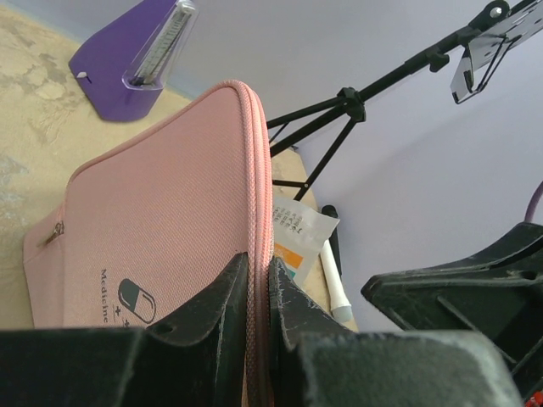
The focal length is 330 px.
(1) Kindly provide the distance between point (338, 186) and point (514, 135). (in cm) Round it. Number only.
Solution: 44
(2) Kindly provide the distance between point (113, 86) and point (244, 183). (in cm) Round it. Number only.
Solution: 41
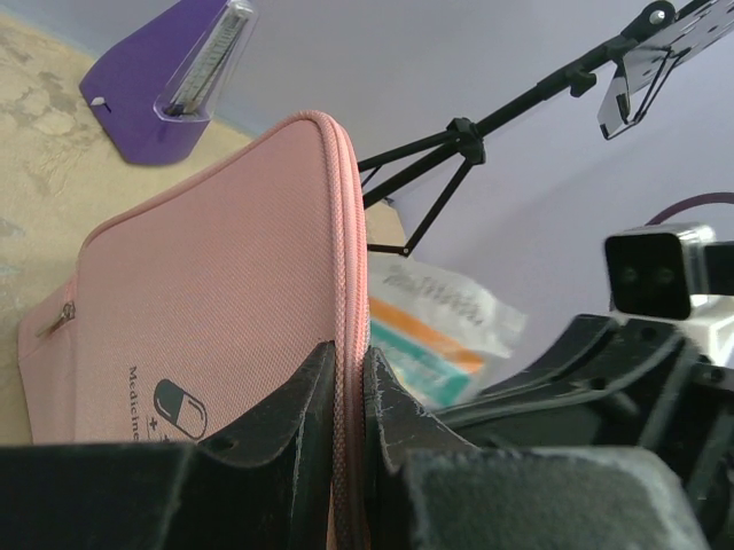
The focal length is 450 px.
(3) Kindly provide the distance between point (643, 85) and point (87, 132). (in cm) Round it. Number only.
Solution: 65
(4) Kindly provide the distance between point (399, 219) and point (98, 484). (in cm) Round it. Number only.
Solution: 103
